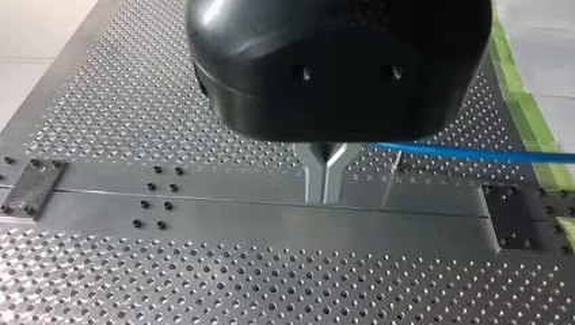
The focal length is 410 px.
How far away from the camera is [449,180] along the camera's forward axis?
0.575 meters

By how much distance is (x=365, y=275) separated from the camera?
48.0 cm

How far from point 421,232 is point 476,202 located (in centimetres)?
9.6

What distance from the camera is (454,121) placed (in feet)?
2.151

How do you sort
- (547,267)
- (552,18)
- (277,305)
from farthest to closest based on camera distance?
1. (552,18)
2. (547,267)
3. (277,305)

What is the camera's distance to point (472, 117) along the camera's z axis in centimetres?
66.0

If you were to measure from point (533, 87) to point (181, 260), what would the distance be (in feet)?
2.116

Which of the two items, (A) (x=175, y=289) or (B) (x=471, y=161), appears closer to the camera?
(A) (x=175, y=289)

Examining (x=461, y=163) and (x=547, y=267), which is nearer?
(x=547, y=267)

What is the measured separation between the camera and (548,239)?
0.516 m

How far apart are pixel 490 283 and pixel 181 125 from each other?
477mm

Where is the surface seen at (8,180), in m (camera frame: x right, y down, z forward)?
(-0.385, 0.007, 0.560)

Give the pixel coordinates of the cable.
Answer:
(473, 155)

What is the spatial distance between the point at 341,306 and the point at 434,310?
10.3 centimetres

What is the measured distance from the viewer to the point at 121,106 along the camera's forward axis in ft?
2.179

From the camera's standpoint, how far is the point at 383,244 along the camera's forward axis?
0.507m

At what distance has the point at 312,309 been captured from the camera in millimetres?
452

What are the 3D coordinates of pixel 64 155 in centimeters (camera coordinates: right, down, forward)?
(-32.6, -2.9, 59.3)
